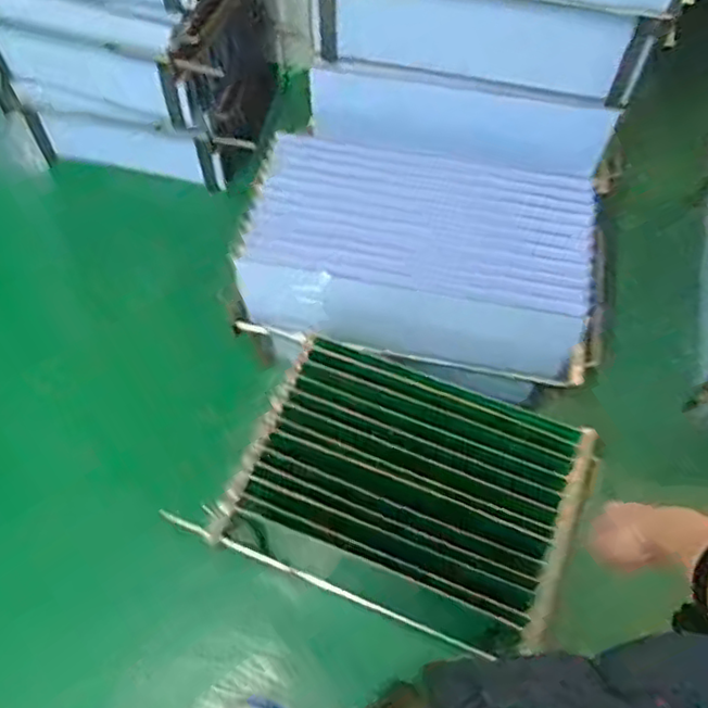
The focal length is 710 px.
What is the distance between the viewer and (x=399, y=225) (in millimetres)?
1385

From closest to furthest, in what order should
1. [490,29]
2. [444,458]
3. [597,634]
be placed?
[597,634], [444,458], [490,29]

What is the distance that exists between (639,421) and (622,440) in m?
0.064

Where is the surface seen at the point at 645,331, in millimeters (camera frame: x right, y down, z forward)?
(619, -47, 1505)

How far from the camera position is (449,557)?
1102 millimetres

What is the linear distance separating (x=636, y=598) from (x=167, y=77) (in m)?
1.326

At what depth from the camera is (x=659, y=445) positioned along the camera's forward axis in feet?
5.306

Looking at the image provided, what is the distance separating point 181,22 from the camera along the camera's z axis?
1427mm

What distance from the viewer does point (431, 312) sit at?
1.428m

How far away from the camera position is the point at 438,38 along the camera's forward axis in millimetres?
1436

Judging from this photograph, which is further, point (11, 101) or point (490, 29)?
point (11, 101)

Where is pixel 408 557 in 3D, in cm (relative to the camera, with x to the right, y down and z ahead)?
(8.6, 31.9, 111.0)

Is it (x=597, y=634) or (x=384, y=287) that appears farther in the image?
(x=384, y=287)

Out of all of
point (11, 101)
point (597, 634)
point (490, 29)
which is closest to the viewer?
point (597, 634)

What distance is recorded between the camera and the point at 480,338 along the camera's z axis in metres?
1.425

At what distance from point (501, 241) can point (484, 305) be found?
0.421ft

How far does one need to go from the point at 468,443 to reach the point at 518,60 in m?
0.795

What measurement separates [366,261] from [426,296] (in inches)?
5.46

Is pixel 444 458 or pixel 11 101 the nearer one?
pixel 444 458

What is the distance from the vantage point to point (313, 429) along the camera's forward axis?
119.1 centimetres

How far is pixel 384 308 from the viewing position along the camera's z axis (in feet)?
4.754

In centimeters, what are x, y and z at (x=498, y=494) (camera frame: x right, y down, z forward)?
(23.1, 22.4, 112.9)

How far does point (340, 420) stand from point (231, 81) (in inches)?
34.27
